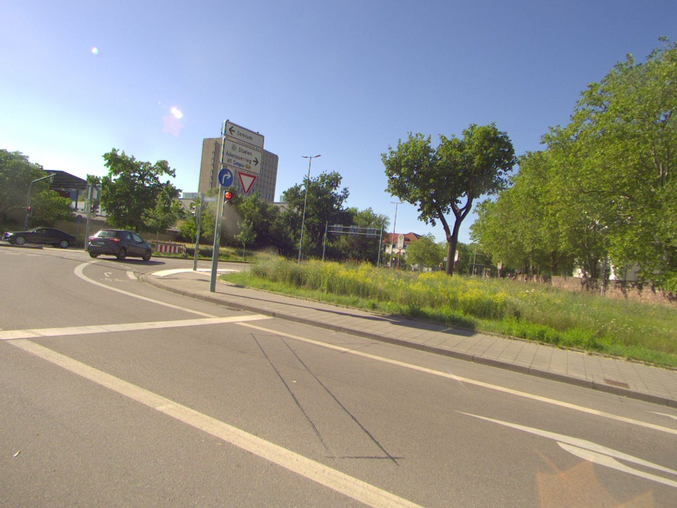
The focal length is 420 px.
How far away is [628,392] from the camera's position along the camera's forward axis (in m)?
7.21

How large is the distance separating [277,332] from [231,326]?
0.99 m

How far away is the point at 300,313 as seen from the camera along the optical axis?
11.1 metres

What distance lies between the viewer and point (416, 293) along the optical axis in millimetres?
14215

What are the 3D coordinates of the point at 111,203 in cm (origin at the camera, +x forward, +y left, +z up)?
(5063, 2830, 600)

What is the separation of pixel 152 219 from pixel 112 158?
8423mm

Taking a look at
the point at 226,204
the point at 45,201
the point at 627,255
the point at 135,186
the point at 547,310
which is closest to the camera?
the point at 547,310

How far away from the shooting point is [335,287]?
50.2 feet

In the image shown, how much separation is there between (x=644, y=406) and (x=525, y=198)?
3685cm

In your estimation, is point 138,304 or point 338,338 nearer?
point 338,338

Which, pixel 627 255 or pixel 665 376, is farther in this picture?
pixel 627 255

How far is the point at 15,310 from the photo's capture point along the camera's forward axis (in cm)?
713

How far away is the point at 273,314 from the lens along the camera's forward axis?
1076 cm

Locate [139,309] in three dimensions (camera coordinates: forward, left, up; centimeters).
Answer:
(910, 446, -120)

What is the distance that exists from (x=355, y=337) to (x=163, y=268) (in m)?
13.6

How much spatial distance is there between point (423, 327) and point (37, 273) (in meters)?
12.2

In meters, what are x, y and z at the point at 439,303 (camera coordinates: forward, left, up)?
(13.57, -3.23, -1.52)

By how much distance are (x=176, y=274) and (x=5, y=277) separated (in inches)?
277

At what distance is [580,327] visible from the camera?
38.4 ft

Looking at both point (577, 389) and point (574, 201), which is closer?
point (577, 389)

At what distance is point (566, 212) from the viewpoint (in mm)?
36934

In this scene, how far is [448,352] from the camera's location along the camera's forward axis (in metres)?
8.64

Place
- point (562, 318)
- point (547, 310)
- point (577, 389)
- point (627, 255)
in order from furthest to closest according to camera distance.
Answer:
point (627, 255) > point (547, 310) > point (562, 318) > point (577, 389)
